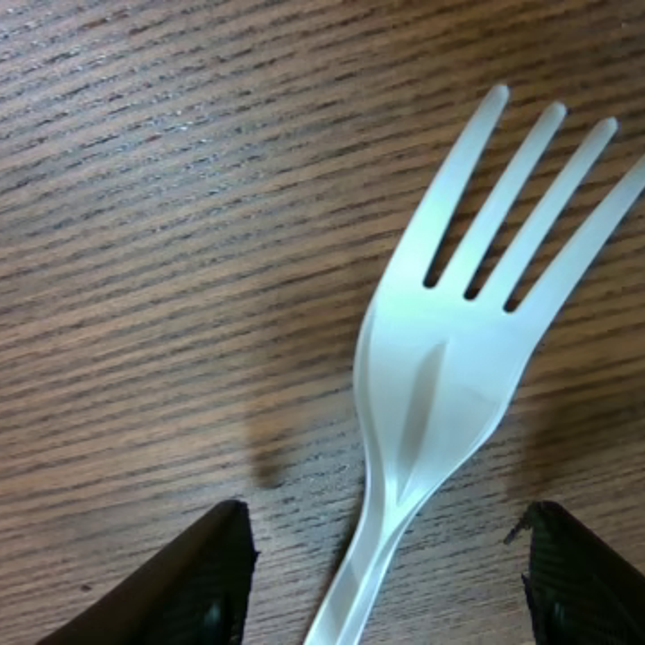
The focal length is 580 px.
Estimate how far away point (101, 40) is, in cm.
7.8
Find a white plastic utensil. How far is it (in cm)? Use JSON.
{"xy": [447, 348], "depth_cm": 9.2}
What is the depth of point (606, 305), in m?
0.09
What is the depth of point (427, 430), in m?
0.10
